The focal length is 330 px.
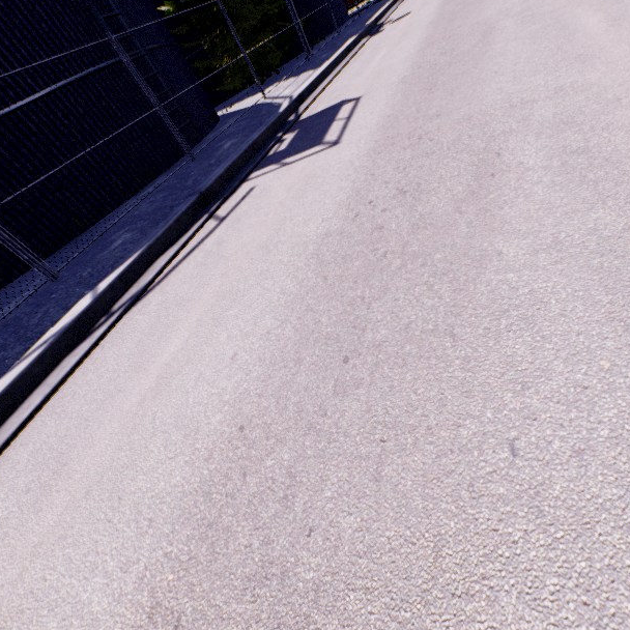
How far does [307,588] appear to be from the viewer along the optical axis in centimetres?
131

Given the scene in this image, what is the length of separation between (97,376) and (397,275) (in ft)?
10.0

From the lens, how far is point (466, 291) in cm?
198

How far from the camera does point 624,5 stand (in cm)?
395

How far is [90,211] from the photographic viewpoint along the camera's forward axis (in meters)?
9.59

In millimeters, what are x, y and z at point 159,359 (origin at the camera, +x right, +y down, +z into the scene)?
(-1420, 400, 3044)

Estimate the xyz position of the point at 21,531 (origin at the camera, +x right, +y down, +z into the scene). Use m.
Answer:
(-1.99, 1.46, 2.27)

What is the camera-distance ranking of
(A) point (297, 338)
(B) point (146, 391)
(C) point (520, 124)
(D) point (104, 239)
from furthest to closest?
(D) point (104, 239) > (C) point (520, 124) > (B) point (146, 391) > (A) point (297, 338)

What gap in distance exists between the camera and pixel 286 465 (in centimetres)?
172

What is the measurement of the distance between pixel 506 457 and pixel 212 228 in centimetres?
473

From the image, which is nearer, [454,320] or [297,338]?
[454,320]

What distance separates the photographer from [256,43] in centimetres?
1745

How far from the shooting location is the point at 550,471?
47.8 inches

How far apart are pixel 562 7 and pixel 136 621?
8273mm

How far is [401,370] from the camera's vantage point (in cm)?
181

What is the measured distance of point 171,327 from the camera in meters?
3.36

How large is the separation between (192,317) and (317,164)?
305 cm

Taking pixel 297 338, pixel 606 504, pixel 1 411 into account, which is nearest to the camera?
pixel 606 504

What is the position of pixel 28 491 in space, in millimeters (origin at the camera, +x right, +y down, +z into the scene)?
(-2168, 1337, 2537)

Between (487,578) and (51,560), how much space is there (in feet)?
7.82

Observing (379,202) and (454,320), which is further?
(379,202)

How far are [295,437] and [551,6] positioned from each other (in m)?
7.57

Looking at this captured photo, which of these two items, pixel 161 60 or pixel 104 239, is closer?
pixel 104 239
